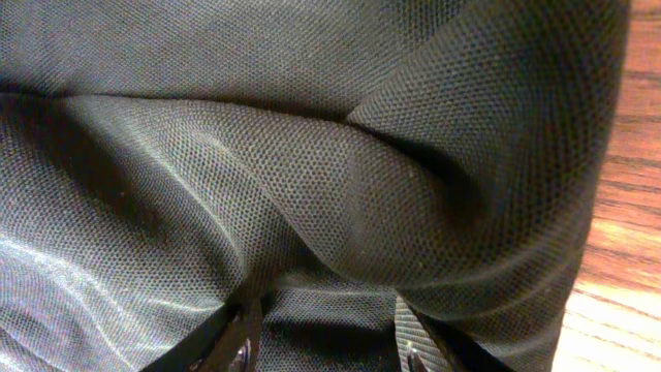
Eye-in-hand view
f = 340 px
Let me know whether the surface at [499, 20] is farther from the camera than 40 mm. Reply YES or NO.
YES
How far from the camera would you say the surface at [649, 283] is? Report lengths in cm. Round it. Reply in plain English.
In this image, the depth of the surface at [649, 283] is roughly 8 cm.
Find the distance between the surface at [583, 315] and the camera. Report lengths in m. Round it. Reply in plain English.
Looking through the camera, the surface at [583, 315] is about 0.09 m away.
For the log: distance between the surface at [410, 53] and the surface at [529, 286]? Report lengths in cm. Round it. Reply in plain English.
Between the surface at [410, 53] and the surface at [529, 286], the distance is 6 cm.
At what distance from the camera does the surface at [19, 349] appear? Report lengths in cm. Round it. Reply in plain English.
The z-distance from the camera to the surface at [19, 349] is 12 cm.
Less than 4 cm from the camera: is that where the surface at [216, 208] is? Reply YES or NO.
NO
